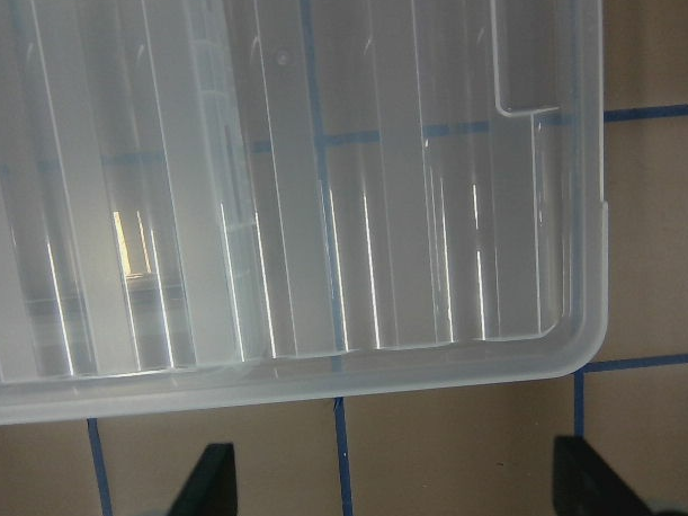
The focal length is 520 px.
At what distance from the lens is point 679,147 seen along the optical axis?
47.8cm

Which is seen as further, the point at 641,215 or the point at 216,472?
the point at 641,215

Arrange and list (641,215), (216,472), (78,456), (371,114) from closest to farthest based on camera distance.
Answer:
(216,472)
(371,114)
(641,215)
(78,456)

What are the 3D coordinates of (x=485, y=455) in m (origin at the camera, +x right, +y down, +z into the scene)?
(0.145, 0.202, 0.530)

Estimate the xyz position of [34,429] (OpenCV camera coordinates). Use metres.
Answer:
(-0.307, 0.171, 0.521)

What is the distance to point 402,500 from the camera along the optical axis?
1.765 ft

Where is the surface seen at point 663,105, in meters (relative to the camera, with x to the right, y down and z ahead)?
(0.291, -0.139, 0.471)

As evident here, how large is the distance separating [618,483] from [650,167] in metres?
0.447

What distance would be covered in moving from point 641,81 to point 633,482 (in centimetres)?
40.1

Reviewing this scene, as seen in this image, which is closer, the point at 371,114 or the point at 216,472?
the point at 216,472

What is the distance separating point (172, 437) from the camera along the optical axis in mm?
524

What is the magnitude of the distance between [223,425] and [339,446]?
11.8 centimetres

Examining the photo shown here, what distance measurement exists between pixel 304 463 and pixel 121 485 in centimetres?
18.7

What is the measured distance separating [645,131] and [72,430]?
61.9cm

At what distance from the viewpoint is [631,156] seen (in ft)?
1.571

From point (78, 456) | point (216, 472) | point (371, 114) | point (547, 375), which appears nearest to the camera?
point (216, 472)

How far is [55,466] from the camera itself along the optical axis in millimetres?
528

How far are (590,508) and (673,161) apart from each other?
460 millimetres

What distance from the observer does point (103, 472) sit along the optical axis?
529 millimetres

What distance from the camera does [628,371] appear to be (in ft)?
1.691

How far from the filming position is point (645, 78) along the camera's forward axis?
0.467 metres

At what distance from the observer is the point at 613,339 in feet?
1.675
